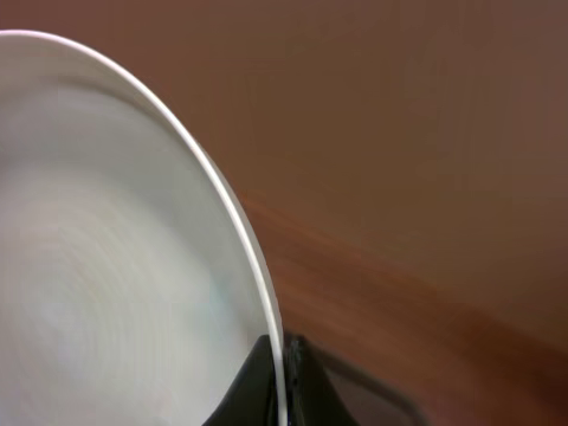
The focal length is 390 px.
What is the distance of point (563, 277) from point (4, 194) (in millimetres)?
730

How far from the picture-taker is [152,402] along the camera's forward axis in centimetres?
11.9

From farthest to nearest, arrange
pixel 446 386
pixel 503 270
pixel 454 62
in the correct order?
pixel 503 270 > pixel 446 386 > pixel 454 62

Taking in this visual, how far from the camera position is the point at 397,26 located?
44.6 cm

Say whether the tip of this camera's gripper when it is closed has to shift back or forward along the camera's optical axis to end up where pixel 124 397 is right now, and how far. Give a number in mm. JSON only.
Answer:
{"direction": "forward", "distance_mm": 26}

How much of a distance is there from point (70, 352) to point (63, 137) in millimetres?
70

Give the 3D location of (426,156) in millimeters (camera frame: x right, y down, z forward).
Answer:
(198, -78, 533)

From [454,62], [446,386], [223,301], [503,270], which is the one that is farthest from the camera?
[503,270]

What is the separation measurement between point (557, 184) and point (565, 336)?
32.9cm

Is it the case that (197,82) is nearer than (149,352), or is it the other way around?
(149,352)

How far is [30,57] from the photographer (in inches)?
4.06

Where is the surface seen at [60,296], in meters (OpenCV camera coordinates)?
(-0.074, 0.027, 0.125)

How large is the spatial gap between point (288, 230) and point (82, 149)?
515mm

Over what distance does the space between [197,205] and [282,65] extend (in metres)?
0.44

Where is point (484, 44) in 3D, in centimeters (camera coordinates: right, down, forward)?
(23.1, -19.5, 44.0)

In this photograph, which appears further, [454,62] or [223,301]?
[454,62]

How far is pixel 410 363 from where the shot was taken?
52.5 cm

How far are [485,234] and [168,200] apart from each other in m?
0.59

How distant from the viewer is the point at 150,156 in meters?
0.10

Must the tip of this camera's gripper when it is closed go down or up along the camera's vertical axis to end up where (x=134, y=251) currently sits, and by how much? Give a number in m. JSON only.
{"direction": "up", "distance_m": 0.023}

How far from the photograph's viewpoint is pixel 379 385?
47.2 centimetres

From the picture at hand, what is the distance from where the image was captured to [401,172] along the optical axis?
553 millimetres

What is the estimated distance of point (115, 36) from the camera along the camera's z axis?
1.675 ft

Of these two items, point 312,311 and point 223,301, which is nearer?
point 223,301

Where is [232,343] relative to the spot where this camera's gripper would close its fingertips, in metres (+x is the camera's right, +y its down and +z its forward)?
(-0.013, 0.001, 0.010)

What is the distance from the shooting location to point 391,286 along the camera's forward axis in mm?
632

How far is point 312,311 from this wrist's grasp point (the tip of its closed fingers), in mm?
436
